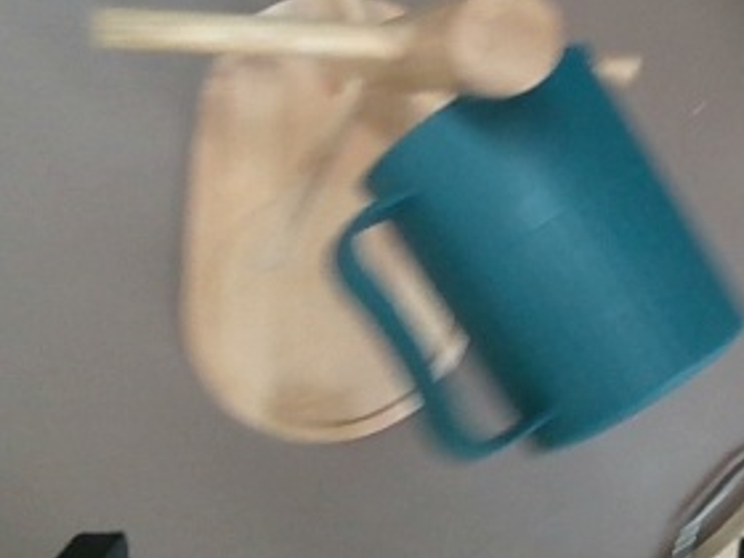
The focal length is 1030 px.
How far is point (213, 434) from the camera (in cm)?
50.5
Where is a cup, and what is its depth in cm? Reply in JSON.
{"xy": [527, 203], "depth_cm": 24.4}
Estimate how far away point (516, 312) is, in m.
0.250
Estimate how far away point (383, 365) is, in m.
0.515
